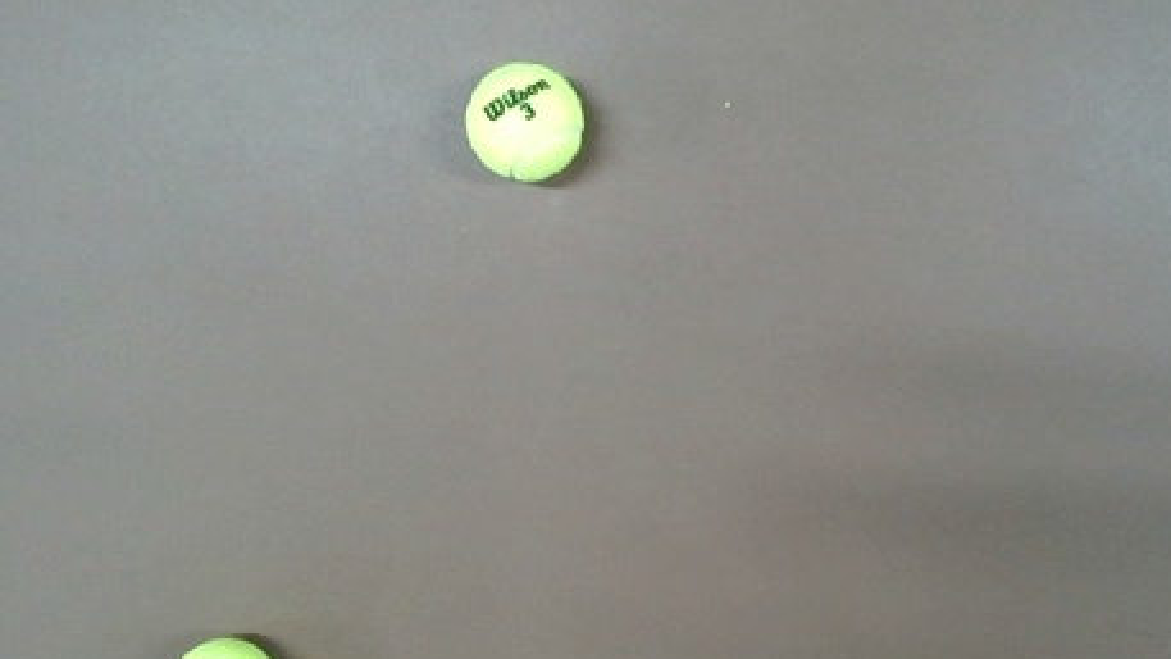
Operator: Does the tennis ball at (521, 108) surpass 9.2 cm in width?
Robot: Nope.
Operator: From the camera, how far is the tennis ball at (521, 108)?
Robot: 0.567 m.
